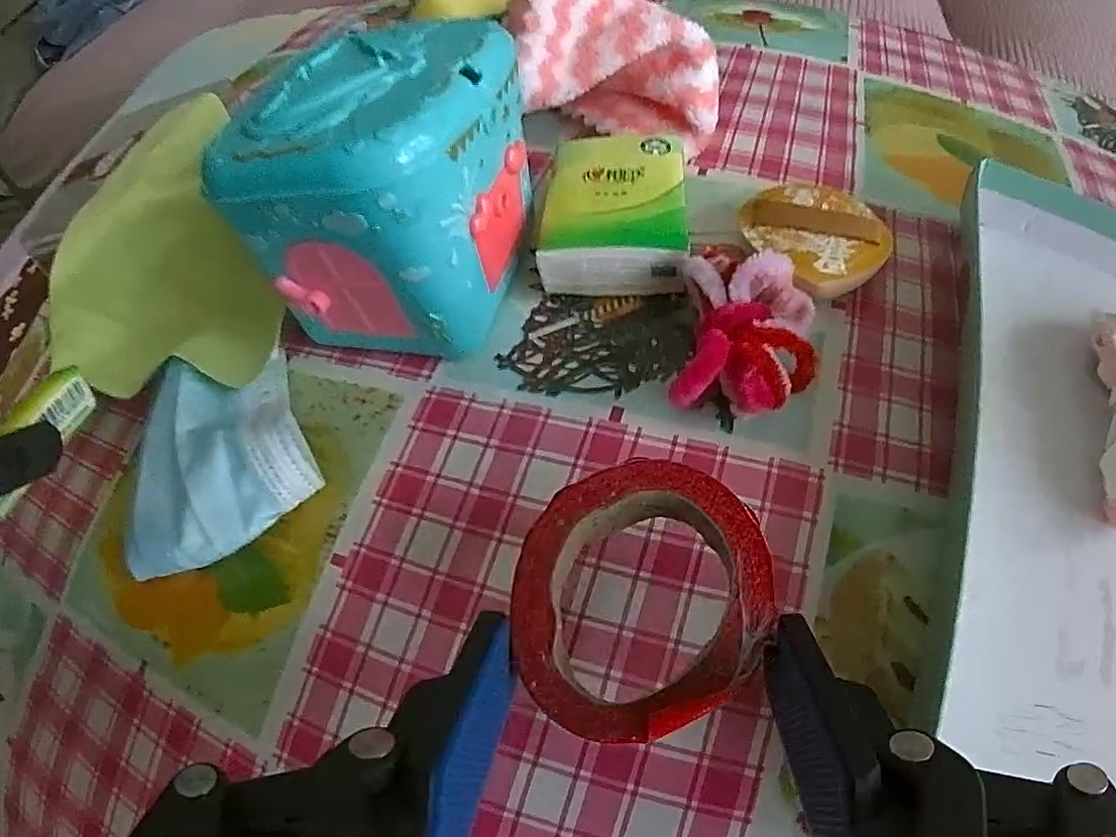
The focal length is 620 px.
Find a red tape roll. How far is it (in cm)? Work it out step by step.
Position in the image: (636, 491)
Edge pixels: (579, 481), (697, 717)
Span in pixels = sqrt((697 - 579)^2 + (717 - 481)^2) = 264 px
Actual span: about 5.3 cm
Distance = focal length * actual span / span in pixels = 620 * 5.3 / 264 = 12.4 cm
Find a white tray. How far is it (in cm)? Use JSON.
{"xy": [1079, 660], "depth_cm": 13.3}
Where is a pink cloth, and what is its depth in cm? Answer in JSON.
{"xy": [1045, 22], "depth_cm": 35.7}
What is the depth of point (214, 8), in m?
0.506
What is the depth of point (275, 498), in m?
0.157
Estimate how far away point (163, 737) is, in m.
0.136
